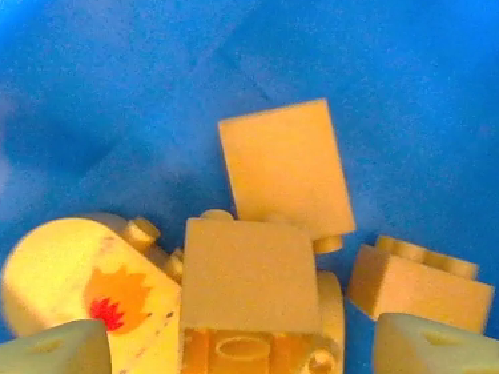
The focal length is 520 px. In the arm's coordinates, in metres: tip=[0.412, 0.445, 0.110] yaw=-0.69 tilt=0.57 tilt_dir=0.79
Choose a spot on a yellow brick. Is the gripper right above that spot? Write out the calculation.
Yellow brick: pixel (249, 298)
Where the gripper would land: (237, 319)
Offset right in the image ≈ 0.003 m
Offset up in the image ≈ 0.004 m
Image right, in the arm's axes = (cos(yaw), sin(yaw)) = (cos(-0.69), sin(-0.69)) = (0.771, -0.637)
Image up, in the arm's axes = (-sin(yaw), cos(yaw)) = (0.637, 0.771)
Move = offset right × image right + offset up × image up = 0.003 × (0.771, -0.637) + 0.004 × (0.637, 0.771) = (0.005, 0.001) m
Target = tip + move = (0.412, 0.445) + (0.005, 0.001) = (0.417, 0.446) m
Length of the move = √(0.005² + 0.001²) = 0.005 m
Lined up (within 0.02 m)? 0.005 < 0.02, so yes
